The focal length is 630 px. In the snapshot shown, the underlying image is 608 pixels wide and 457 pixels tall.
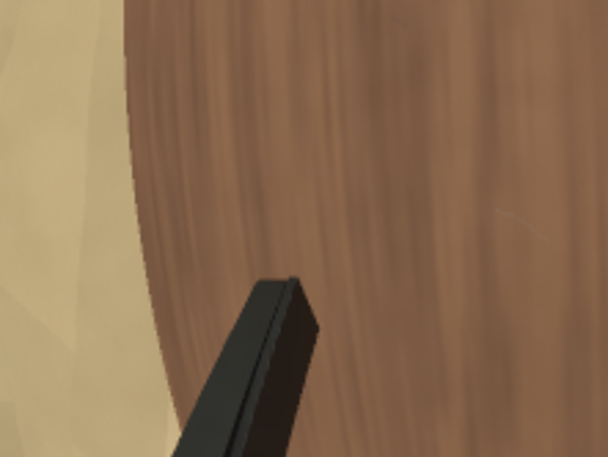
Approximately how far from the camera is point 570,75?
0.112 m

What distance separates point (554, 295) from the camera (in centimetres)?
12.5

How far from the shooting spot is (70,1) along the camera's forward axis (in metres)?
0.195

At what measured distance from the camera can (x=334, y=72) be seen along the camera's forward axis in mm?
141

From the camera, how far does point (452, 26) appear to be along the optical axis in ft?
0.404

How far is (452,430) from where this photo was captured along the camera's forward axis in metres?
0.147

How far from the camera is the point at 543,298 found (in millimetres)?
126

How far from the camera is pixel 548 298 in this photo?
12.5cm

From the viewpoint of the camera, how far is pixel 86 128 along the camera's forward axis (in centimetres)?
20.0
